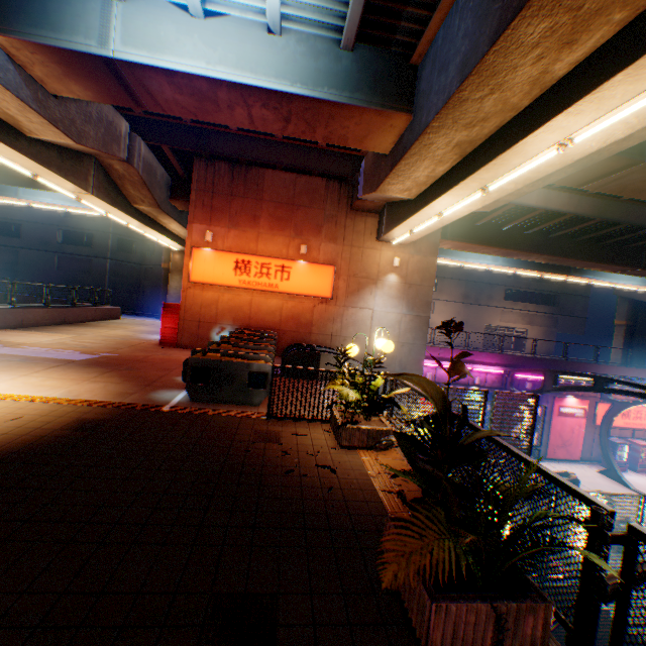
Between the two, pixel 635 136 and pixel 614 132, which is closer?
pixel 614 132

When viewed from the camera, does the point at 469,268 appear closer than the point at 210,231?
No

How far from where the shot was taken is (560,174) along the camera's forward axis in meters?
8.56

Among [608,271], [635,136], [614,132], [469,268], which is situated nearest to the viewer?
[614,132]

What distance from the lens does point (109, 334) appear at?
54.8 feet

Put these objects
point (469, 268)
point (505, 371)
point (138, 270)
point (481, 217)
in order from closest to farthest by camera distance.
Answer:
point (481, 217) < point (505, 371) < point (138, 270) < point (469, 268)

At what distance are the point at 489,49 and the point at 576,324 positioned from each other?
172 ft

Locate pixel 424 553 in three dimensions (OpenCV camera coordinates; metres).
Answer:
(0.74, 1.69, 2.36)

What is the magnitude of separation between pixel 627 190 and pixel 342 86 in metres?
10.2

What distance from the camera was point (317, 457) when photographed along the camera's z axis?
18.2 feet

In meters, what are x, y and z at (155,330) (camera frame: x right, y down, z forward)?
(-10.66, 0.48, 20.61)

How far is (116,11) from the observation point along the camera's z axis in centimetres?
728

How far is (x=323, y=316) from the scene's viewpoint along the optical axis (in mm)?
15945

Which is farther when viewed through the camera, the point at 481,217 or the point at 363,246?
the point at 481,217

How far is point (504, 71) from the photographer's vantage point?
17.6 ft

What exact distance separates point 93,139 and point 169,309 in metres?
7.04

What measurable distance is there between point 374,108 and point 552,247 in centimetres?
1883

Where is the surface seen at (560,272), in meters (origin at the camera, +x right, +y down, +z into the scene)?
(19.99, -4.29, 27.16)

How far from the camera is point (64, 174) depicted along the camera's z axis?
38.4 feet

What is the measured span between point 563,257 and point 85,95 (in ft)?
83.9

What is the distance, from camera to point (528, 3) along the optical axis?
4.22 metres

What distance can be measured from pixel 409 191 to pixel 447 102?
15.1 ft

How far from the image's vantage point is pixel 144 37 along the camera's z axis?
24.2ft
